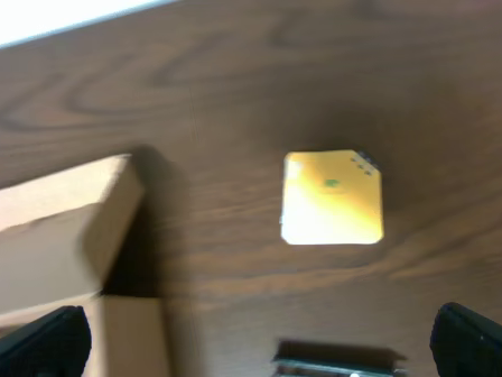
(1) Right or left: which way would the yellow card need to move to be horizontally centred in the frame?
Solution: left
(2) Is the width of the yellow card smaller than 6 cm? True or false?
Solution: false
(3) If the yellow card at (332,214) had to go to where the box at (8,258) is, what would the move be in the camera's left/right, up/down and forward/back directions?
Solution: 27.6 cm left, 3.7 cm down, 0.0 cm back
